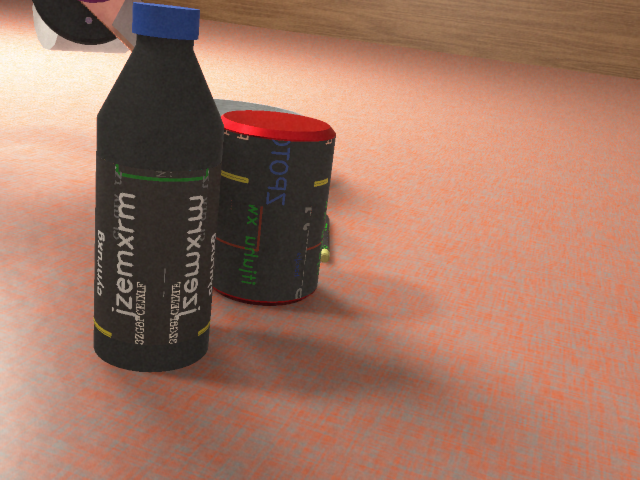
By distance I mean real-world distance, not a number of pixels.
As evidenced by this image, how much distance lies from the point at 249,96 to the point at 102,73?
302 mm

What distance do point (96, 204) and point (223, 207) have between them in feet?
0.327

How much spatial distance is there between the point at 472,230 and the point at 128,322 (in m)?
0.387

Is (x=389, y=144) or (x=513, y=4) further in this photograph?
(x=513, y=4)

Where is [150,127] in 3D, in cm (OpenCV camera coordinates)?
(-7.4, -4.9, 31.0)

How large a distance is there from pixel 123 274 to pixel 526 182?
646mm

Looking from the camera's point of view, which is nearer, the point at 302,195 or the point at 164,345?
the point at 164,345

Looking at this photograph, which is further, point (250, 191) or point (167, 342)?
point (250, 191)

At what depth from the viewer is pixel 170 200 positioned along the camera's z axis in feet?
1.057

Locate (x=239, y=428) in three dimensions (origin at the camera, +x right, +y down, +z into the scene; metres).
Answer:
(-0.036, 0.084, 0.313)

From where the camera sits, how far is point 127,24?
0.477 meters

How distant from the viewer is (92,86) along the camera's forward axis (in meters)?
1.193

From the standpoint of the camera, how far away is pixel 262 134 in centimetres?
40.1

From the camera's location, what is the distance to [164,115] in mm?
312

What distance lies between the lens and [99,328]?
1.154 ft

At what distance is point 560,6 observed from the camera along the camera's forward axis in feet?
10.997

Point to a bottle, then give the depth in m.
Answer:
(157, 199), 0.320 m

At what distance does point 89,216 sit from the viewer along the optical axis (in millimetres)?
560
